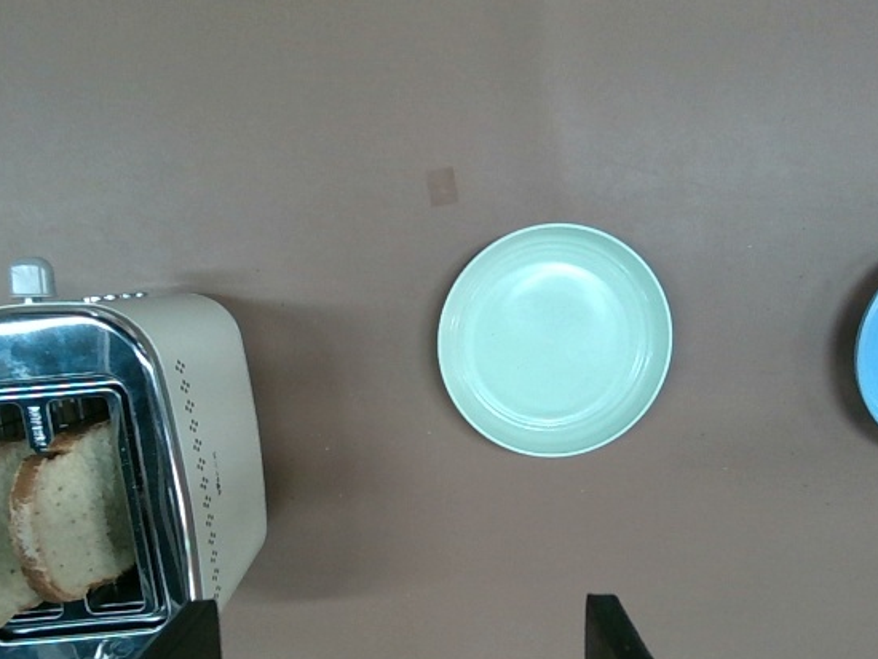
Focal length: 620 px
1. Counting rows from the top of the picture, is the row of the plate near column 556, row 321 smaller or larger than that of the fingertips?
Smaller
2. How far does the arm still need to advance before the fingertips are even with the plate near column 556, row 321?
380 millimetres
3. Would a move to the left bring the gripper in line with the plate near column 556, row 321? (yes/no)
No
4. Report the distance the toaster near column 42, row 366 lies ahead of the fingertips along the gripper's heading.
197 millimetres
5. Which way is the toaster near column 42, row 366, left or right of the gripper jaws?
Left
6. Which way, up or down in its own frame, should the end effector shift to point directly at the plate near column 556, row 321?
Up
